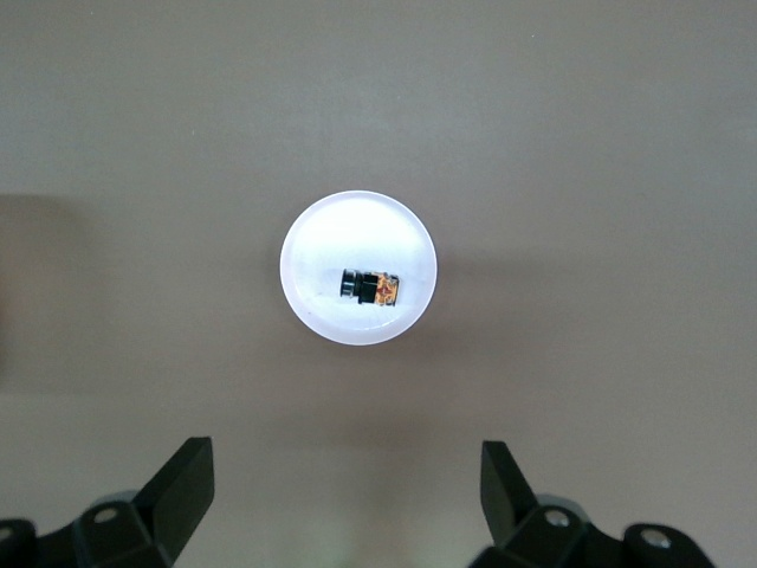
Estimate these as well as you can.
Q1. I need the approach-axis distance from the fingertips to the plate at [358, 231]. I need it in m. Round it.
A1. Approx. 0.40 m.

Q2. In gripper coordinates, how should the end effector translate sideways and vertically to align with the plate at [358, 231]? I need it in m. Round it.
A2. Left 0.01 m and up 0.08 m.

